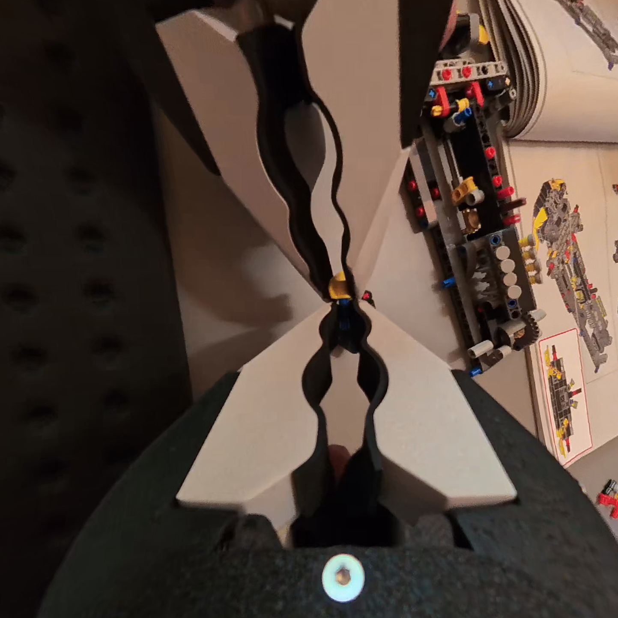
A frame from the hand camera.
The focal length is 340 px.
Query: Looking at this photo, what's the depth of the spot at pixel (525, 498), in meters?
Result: 0.056 m
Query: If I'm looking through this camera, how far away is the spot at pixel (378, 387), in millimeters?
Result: 93 mm
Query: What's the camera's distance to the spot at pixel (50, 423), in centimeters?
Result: 13.7 cm
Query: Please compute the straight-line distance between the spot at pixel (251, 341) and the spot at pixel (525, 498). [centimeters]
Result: 14.4 cm
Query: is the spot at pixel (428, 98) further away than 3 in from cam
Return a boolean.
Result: true
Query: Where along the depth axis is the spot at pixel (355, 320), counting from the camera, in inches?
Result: 4.9 in
